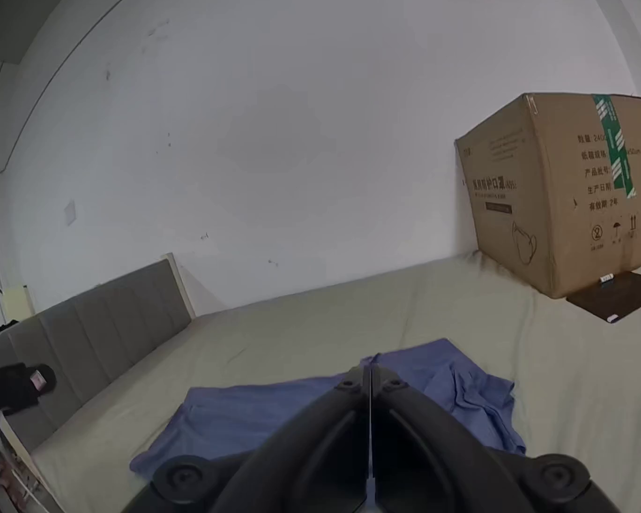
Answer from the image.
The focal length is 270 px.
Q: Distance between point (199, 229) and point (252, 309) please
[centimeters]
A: 49.5
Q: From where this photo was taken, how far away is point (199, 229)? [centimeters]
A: 129.2
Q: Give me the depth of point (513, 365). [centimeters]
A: 34.1
